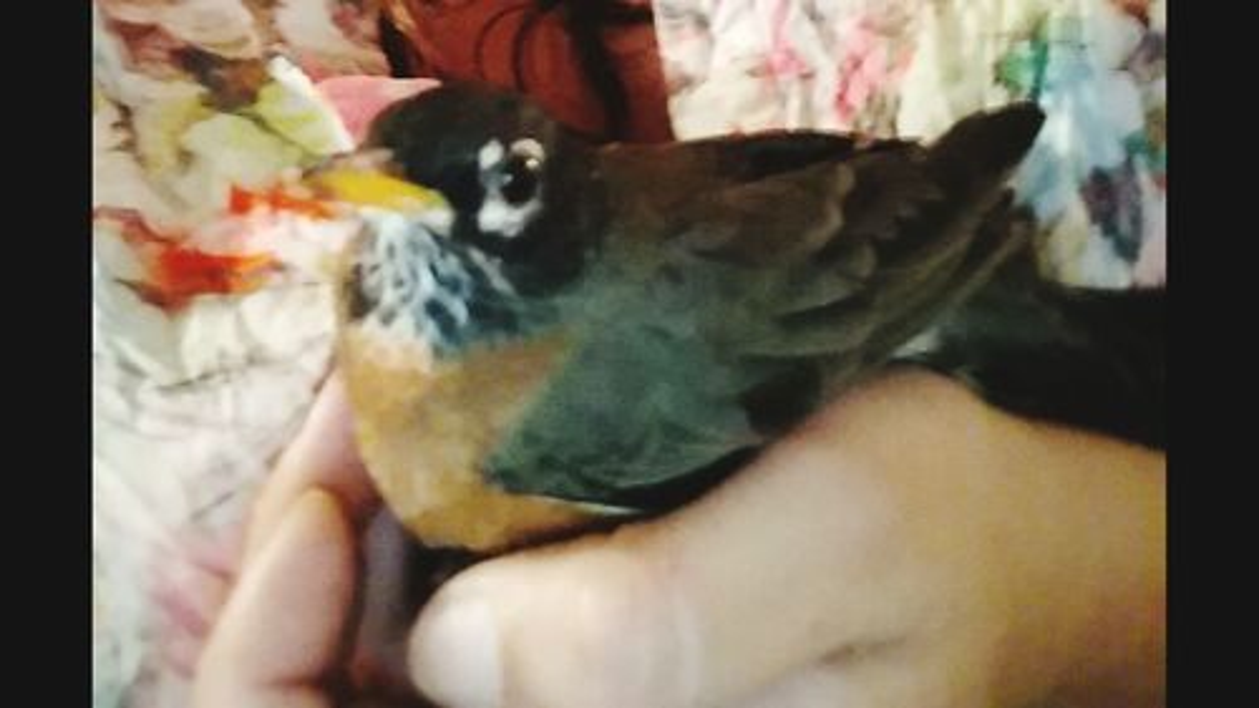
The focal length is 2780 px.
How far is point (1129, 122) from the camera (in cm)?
54.2
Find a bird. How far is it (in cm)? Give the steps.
Location: (663, 303)
Edge pixels: (338, 341), (1078, 296)
Size in pixels = √((1078 - 338)² + (341 - 296)²) = 741 px
Actual size ≈ 13.5 cm
Depth = focal length × actual size / size in pixels = 2780 × 13.5 / 741 = 50.6 cm
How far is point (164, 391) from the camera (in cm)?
50.9
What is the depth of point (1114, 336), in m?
0.54
